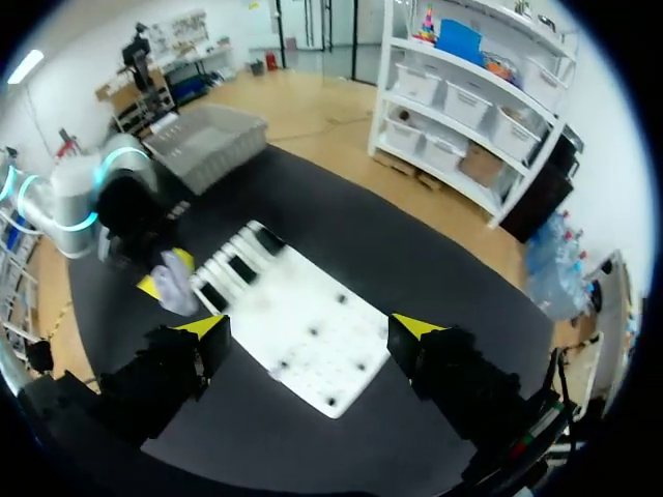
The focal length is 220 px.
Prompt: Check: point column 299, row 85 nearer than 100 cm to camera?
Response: No.

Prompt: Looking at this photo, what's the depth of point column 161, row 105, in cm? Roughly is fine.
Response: 134 cm.

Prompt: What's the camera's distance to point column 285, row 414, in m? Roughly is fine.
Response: 0.22 m.

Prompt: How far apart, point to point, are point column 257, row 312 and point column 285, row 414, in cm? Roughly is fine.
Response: 15 cm.

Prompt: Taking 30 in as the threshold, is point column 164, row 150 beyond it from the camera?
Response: No.

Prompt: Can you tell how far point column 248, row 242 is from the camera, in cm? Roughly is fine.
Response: 34 cm.

